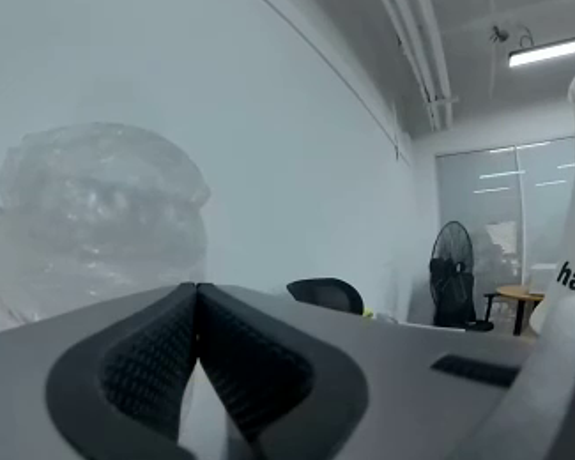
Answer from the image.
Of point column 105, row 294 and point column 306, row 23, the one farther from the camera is point column 306, row 23.
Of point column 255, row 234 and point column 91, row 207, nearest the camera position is point column 91, row 207.
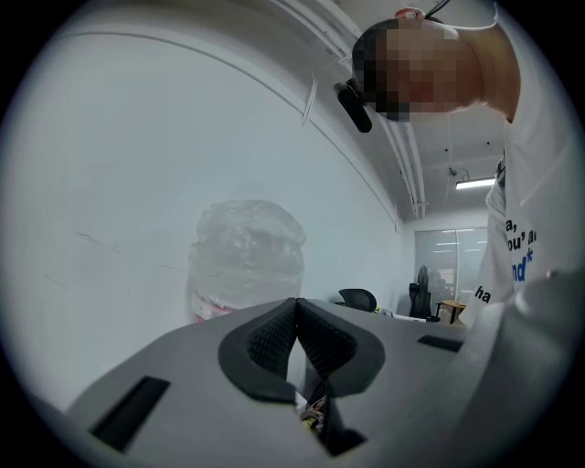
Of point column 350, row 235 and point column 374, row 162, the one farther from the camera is point column 374, row 162.
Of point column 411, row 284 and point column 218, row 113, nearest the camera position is point column 218, row 113.
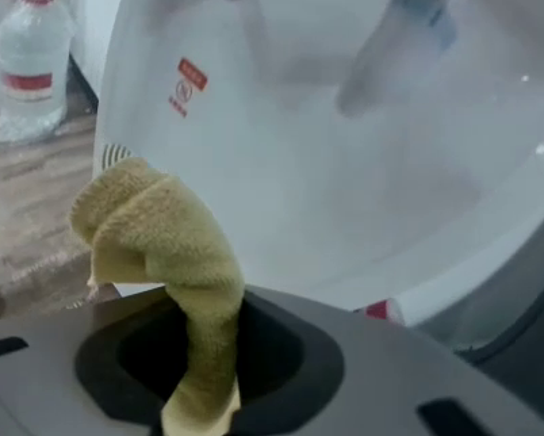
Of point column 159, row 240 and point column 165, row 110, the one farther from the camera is point column 165, row 110.
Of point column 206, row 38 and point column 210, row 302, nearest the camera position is point column 210, row 302.
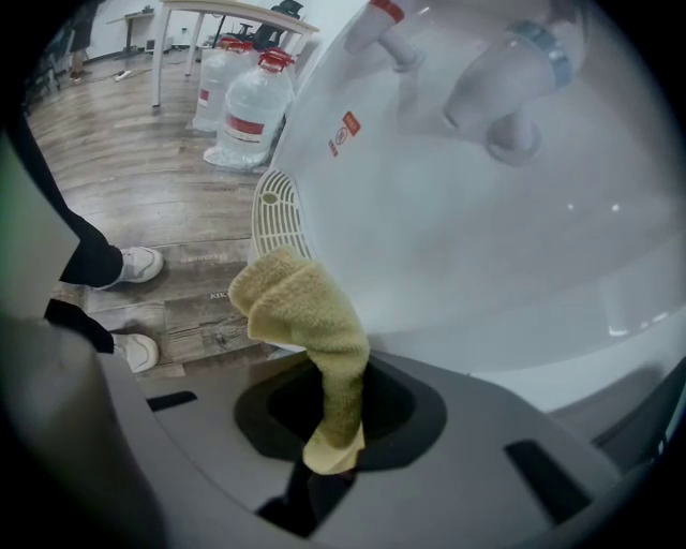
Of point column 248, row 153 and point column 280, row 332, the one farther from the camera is point column 248, row 153.
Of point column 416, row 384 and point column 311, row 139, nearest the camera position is point column 416, row 384.
